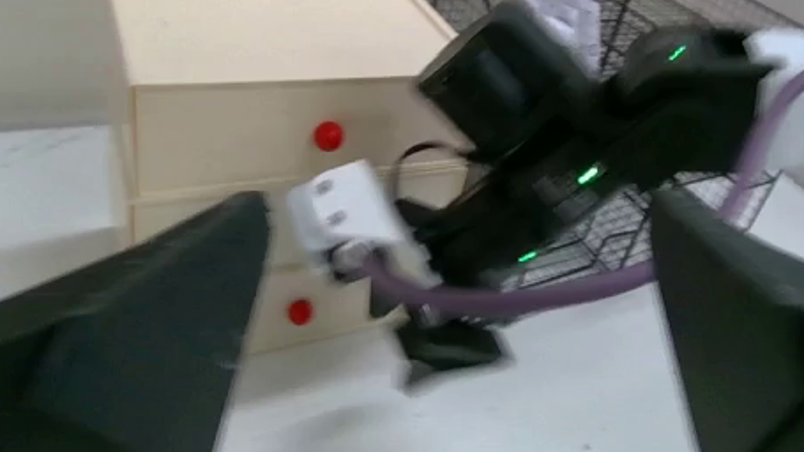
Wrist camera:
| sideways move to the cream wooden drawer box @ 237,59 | 138 mm to the left |
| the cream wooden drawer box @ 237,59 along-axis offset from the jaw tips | 210 mm |
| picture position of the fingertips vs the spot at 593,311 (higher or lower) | higher |
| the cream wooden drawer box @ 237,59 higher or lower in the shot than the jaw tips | higher |
